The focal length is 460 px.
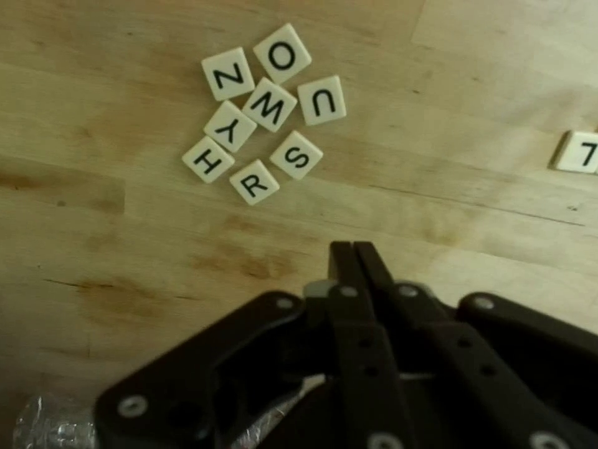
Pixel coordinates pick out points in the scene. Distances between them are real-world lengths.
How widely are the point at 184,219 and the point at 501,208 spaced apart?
16.4 centimetres

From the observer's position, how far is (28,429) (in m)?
0.27

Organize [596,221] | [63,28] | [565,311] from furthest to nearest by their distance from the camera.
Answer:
[565,311] > [596,221] > [63,28]

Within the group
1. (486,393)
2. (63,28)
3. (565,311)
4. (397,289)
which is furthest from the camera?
(565,311)

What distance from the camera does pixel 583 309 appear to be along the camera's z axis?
279 millimetres

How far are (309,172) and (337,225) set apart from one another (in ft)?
0.11

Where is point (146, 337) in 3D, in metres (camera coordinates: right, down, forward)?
(-0.098, 0.072, 0.287)

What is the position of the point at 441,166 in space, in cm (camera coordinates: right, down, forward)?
(6.8, -2.8, 22.7)

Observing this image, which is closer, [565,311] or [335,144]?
[335,144]

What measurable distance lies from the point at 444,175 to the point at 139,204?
0.508 feet

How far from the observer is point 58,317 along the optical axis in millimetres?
276

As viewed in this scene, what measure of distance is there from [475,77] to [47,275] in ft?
0.81

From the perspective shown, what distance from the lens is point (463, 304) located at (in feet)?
0.41

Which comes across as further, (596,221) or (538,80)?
(596,221)

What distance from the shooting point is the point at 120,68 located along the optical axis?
0.646ft

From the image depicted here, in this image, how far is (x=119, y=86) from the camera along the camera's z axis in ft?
0.66

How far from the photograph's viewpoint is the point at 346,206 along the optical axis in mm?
238

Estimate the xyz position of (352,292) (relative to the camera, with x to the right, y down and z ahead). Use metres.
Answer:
(0.015, 0.019, 0.128)

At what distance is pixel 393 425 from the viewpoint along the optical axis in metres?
0.07

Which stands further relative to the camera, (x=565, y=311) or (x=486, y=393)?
(x=565, y=311)

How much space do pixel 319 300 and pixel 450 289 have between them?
159mm

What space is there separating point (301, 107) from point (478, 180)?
9.5 centimetres

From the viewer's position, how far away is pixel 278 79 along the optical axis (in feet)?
0.65
